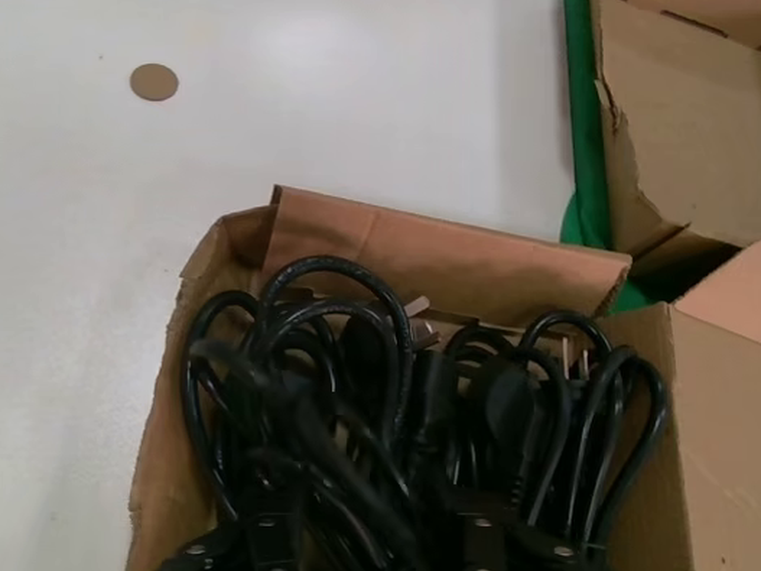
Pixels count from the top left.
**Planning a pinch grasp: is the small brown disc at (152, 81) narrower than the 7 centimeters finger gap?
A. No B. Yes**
B

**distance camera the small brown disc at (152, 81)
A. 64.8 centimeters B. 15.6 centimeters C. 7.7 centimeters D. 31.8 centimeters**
D

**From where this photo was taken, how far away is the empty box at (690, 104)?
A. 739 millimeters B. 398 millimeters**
B

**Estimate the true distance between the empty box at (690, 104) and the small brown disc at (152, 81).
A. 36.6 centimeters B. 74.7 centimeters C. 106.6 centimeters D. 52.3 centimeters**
A

